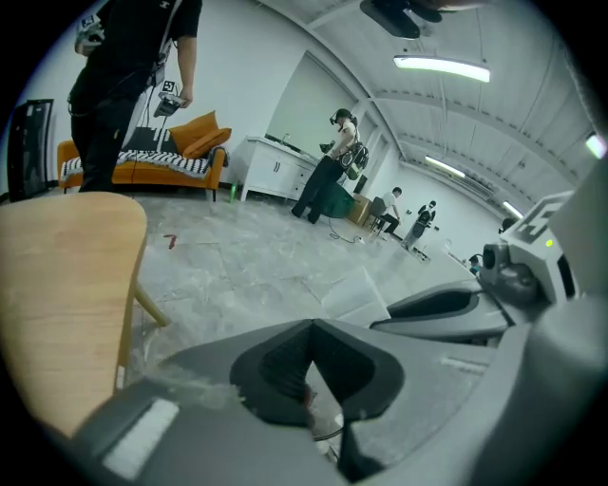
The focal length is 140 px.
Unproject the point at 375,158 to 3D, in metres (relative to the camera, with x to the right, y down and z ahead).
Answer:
(1.925, -2.611, 3.567)

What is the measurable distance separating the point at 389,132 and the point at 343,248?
3.883 m

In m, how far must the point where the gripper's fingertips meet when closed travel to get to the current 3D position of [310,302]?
0.672

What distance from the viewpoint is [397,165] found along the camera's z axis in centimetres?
410.9

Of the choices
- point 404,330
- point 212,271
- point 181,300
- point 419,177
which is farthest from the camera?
point 419,177

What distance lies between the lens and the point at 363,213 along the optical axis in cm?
322.7

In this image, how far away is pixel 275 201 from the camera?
2.172 meters

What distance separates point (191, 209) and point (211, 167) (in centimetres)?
43.0

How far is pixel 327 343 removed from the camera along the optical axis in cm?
8.6

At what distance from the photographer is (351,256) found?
58.93 inches

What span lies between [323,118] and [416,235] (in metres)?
3.607

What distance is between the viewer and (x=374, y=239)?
274.5cm

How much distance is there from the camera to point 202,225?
90.7 centimetres

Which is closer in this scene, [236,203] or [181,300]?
[181,300]

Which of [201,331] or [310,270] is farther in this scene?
[310,270]

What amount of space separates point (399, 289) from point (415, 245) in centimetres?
396.6

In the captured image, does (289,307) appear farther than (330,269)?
No

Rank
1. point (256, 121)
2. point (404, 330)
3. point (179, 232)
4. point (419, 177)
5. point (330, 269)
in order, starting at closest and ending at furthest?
point (404, 330) → point (179, 232) → point (330, 269) → point (256, 121) → point (419, 177)

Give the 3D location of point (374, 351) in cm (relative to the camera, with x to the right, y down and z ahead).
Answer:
(3.6, 5.7, 6.5)

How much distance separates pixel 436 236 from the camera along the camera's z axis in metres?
3.689

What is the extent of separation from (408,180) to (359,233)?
3548mm

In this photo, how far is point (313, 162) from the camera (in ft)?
6.194

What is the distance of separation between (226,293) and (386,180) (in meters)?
5.278

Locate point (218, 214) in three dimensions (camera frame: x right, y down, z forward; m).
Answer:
(-0.809, -0.309, 1.143)

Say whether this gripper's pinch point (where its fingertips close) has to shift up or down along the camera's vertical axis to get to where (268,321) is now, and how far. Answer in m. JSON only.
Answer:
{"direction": "down", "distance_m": 0.252}

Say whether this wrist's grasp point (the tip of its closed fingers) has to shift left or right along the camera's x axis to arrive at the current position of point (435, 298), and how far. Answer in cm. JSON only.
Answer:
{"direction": "right", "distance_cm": 10.6}

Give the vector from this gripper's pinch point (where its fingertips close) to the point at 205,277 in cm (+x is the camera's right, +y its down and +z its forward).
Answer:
(-49.9, 8.5, 47.8)
